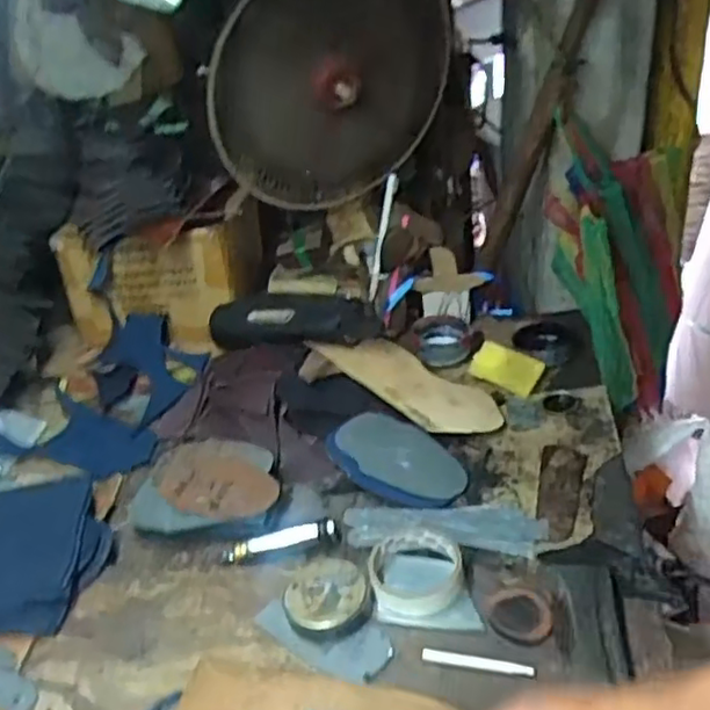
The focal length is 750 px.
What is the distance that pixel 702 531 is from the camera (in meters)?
0.93

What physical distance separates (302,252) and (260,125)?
22.4cm

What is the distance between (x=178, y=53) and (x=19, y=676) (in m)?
0.95

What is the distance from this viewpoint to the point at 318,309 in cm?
95.3

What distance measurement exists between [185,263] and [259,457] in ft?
1.05

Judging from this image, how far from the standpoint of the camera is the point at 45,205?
103.6 centimetres

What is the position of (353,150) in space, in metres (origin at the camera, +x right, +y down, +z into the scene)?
(-0.003, -0.347, 1.267)

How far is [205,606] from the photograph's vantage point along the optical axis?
28.10 inches

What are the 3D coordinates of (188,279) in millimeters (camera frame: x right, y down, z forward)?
(-229, -104, 1029)

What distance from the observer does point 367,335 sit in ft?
3.12

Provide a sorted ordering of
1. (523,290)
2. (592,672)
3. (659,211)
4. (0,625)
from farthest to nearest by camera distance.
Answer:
(523,290), (659,211), (0,625), (592,672)

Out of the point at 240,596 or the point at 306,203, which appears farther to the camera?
the point at 306,203

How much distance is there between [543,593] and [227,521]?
1.064 ft

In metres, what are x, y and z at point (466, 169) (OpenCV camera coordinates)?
(0.222, -0.366, 1.482)

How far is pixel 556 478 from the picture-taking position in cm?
79.3

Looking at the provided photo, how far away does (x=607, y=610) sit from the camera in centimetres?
62.8

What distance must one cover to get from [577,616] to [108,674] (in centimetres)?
41.2

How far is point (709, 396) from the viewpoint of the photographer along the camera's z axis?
6.397 feet

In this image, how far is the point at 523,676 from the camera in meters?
0.59

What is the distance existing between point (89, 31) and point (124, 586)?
34.56 inches

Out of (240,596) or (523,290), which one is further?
(523,290)

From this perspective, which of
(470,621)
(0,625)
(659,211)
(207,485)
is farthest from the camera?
(659,211)

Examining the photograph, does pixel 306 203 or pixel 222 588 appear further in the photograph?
pixel 306 203
